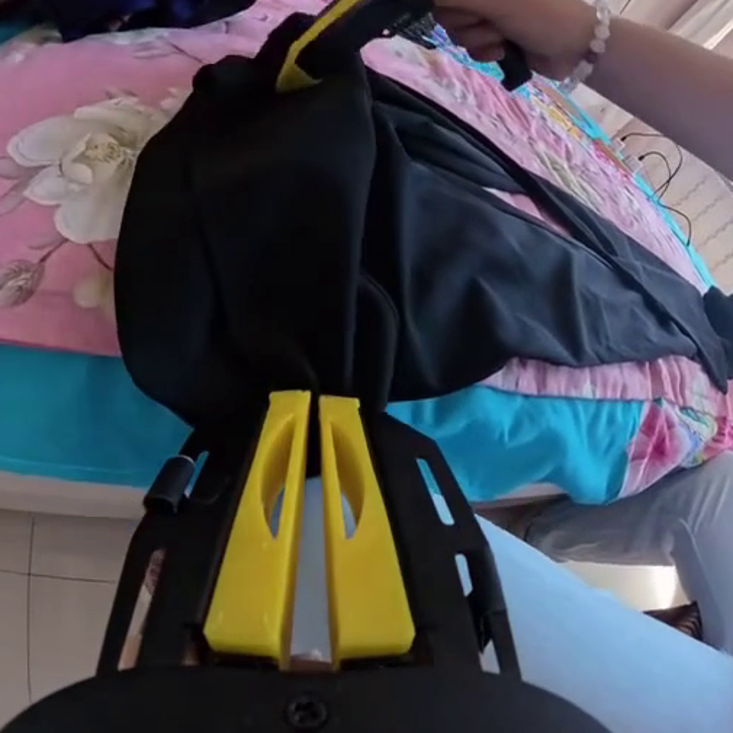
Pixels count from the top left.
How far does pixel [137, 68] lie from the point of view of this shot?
~27.2 cm.

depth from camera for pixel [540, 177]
~55.3 cm.

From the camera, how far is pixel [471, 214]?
~36.7 cm.

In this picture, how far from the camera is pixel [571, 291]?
~40.6 cm.

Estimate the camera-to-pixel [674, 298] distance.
~64.8 cm.

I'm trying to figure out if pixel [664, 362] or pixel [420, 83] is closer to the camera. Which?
Pixel [664, 362].

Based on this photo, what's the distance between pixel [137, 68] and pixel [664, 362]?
~71.6 cm.

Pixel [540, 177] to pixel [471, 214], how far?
~28.4 cm.

